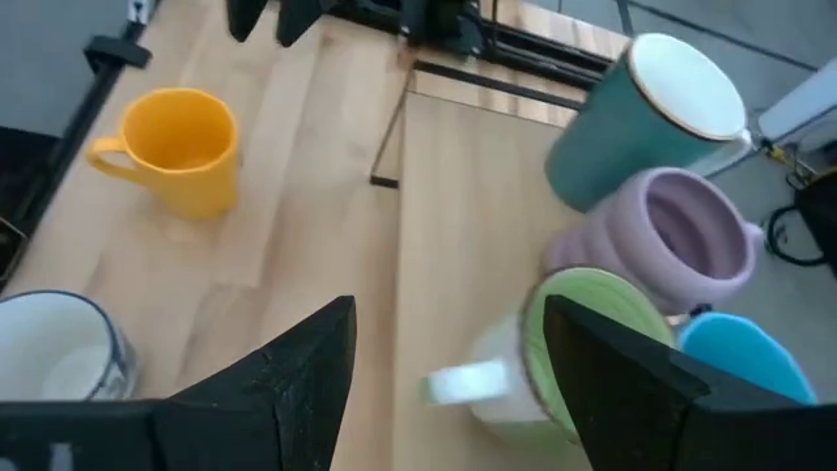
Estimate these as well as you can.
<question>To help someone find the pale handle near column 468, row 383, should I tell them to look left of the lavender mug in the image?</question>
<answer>yes</answer>
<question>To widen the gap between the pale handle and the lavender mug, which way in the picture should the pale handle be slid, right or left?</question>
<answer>left</answer>
